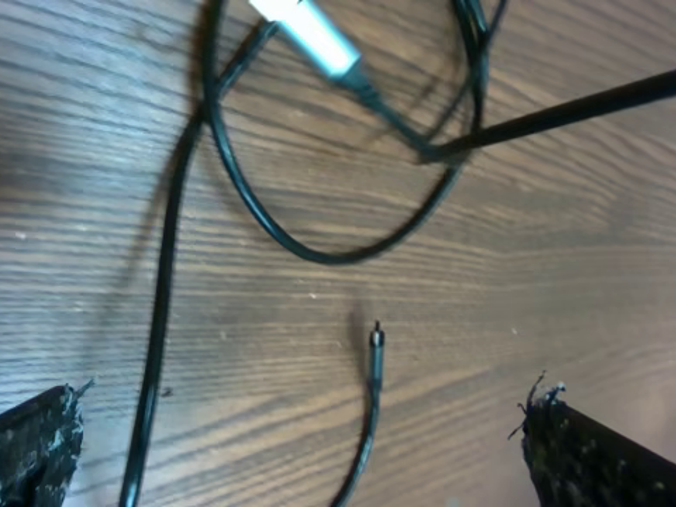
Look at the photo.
Question: Of the two, the spot at (617,272) and the spot at (234,197), which one is farther back?
1: the spot at (617,272)
2: the spot at (234,197)
Answer: 1

Question: Distance, the spot at (617,272) to the spot at (162,396)?
1: 33.5 cm
2: 23.5 cm
Answer: 1

Question: Could you estimate how far the spot at (518,124) is from the camera?
1: 50.2 cm
2: 24.8 cm
Answer: 2

Question: what is distance of the spot at (555,317) to the camera
1: 8.4 cm
2: 4.3 cm
3: 16.4 cm
4: 31.9 cm
Answer: 4

Question: From this vantage point, how far off is the spot at (162,396)?
1: 8.8 cm
2: 33.5 cm
3: 17.1 cm
4: 4.5 cm
Answer: 3

Question: For the log: distance between the spot at (518,124) and the spot at (368,114)?
1: 20.4 cm
2: 14.1 cm
3: 9.8 cm
4: 29.6 cm
Answer: 3

